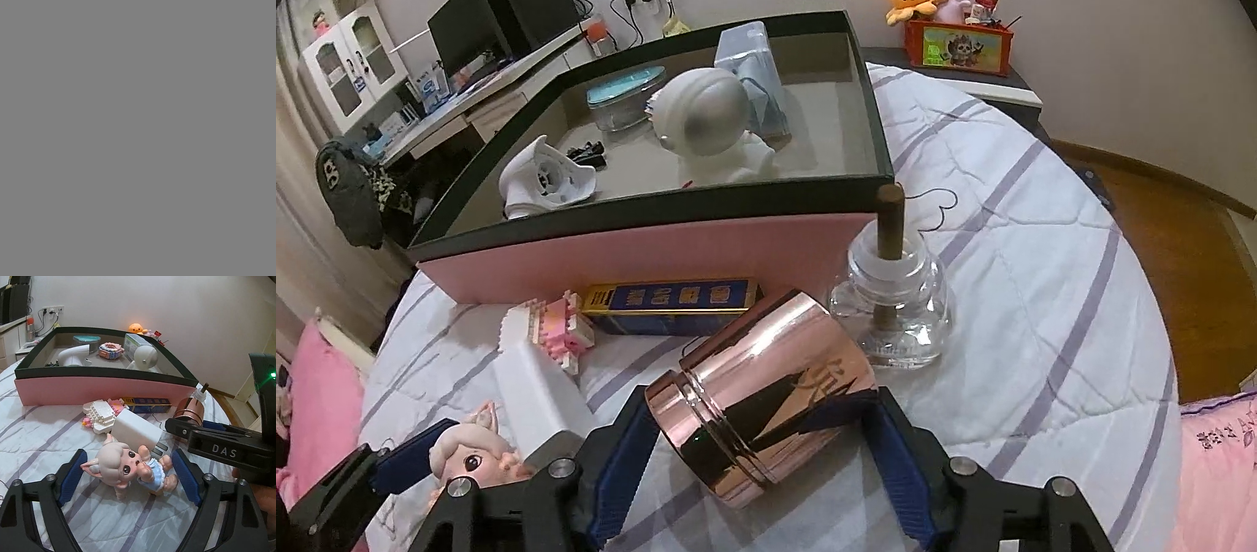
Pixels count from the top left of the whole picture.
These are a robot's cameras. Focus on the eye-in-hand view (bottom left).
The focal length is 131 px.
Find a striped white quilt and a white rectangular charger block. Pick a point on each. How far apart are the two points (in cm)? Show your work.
Striped white quilt: pixel (25, 437), depth ≈ 11.9 cm
White rectangular charger block: pixel (138, 431), depth ≈ 12.8 cm
Difference in the image plane ≈ 13.2 cm
Depth difference = 12.8 - 11.9 = 0.9 cm
Total distance = √(difference in the image plane² + depth difference²) = √(13.2² + 0.9²) = 13.2 cm
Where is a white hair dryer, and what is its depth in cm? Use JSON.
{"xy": [74, 356], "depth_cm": 17.3}
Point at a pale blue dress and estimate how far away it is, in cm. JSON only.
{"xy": [156, 474], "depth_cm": 10.1}
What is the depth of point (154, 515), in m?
0.102
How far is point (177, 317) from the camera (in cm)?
110.2
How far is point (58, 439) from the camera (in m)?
0.133
